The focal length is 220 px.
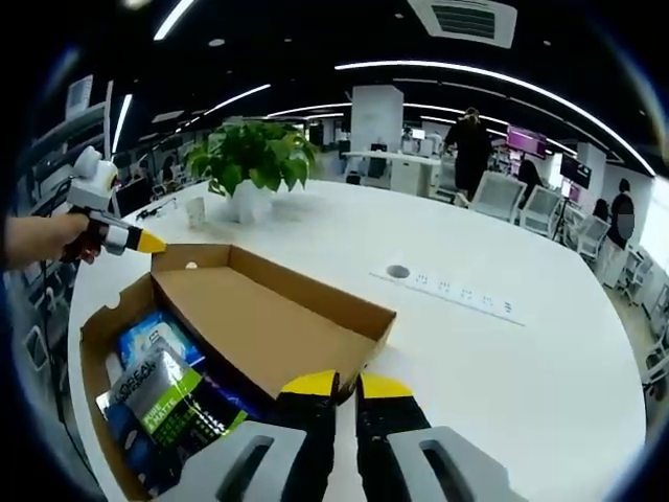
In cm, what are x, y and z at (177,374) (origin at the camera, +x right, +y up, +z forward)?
(-14.2, -9.0, 13.1)

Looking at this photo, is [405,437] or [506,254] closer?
[405,437]

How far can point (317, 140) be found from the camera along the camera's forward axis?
17.544ft

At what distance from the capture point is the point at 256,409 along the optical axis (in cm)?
12.8

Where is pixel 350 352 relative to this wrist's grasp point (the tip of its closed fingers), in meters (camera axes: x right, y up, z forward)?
(-0.005, -0.027, 0.078)

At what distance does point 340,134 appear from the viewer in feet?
17.275

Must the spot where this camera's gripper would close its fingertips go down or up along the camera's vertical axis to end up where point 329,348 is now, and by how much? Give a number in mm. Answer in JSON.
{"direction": "down", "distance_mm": 22}

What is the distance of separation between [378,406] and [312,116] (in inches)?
266.32

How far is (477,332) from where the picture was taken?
0.266 meters

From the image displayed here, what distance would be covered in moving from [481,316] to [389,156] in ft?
10.088

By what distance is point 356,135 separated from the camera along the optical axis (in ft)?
15.753

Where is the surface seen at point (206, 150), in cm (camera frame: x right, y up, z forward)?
(-36.6, 31.4, 44.1)

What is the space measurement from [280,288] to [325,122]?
641.0cm

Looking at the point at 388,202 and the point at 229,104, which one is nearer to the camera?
the point at 388,202

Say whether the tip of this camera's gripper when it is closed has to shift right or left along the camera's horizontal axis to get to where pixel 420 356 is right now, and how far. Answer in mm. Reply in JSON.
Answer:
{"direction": "right", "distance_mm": 80}

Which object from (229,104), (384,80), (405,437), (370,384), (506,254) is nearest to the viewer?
(405,437)

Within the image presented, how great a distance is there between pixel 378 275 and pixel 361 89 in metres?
5.839

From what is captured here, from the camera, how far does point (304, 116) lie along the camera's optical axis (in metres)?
5.171

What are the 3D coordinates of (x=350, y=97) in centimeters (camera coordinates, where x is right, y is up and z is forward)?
(15.8, 441.0, 447.9)

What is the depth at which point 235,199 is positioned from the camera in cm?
53.6

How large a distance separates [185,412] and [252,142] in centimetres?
53.7

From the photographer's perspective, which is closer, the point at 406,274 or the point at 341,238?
the point at 406,274

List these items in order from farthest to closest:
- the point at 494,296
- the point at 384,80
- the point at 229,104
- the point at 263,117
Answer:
the point at 263,117 > the point at 229,104 > the point at 384,80 > the point at 494,296

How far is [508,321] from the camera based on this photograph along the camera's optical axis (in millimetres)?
277

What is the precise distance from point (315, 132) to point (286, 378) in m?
6.461

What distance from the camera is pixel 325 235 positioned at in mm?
508

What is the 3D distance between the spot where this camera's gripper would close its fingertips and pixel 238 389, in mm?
104
